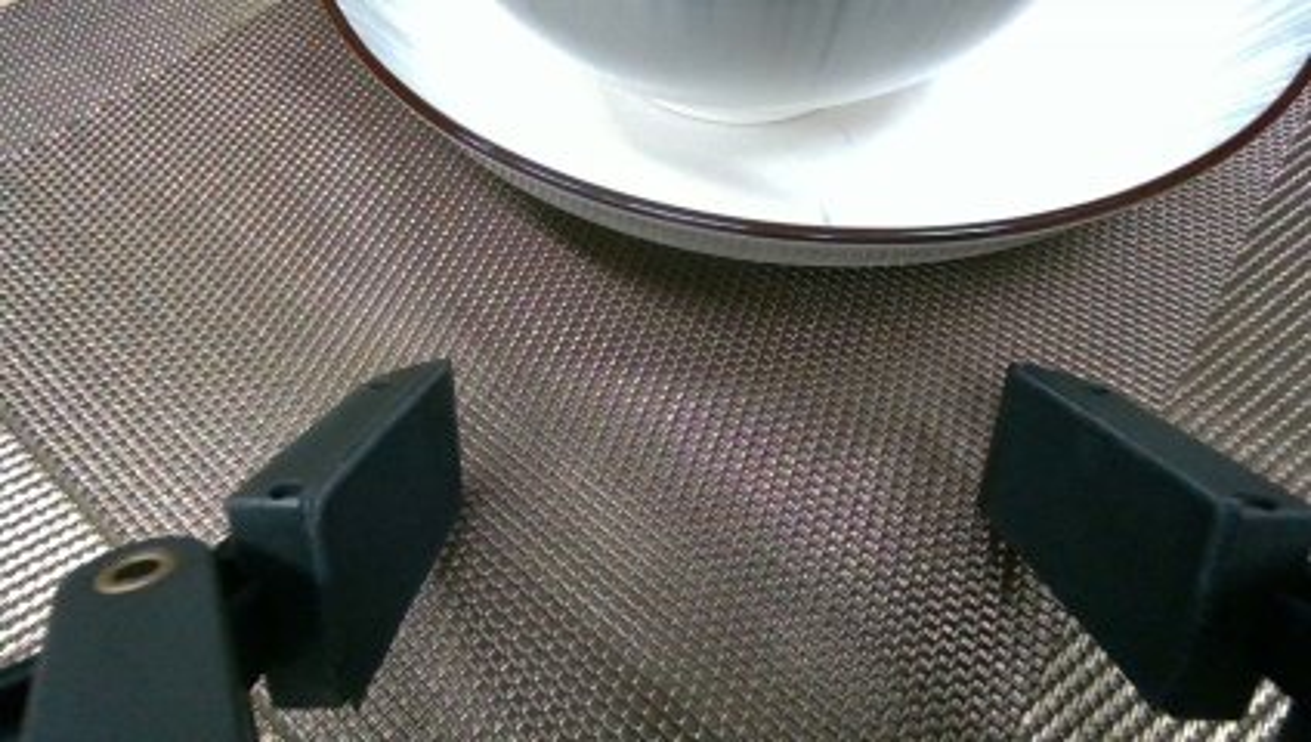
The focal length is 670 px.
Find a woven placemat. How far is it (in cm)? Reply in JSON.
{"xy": [650, 418], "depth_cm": 11.2}
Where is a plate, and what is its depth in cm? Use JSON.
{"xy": [805, 202], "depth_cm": 12.5}
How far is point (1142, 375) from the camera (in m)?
0.114
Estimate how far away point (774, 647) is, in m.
0.095
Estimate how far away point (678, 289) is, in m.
0.123
